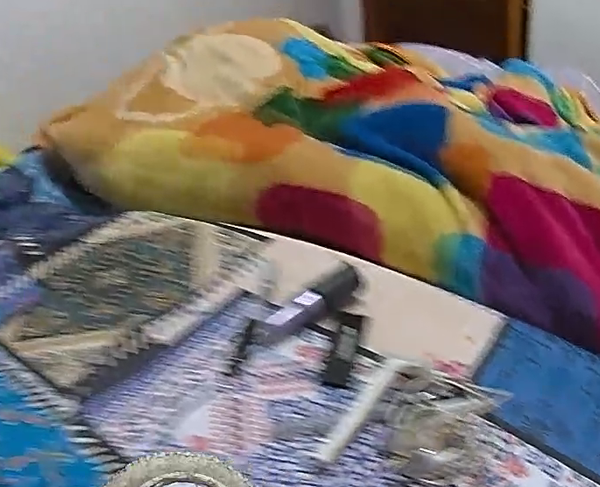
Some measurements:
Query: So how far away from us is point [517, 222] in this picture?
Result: 47.2cm
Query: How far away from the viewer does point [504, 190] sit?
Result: 49.0cm
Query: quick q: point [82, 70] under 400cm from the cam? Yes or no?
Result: yes
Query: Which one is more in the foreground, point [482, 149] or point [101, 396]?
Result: point [101, 396]
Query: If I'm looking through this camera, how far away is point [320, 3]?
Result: 257.3cm
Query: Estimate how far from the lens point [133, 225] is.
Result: 55.0cm
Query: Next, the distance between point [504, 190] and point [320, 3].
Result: 238.8cm
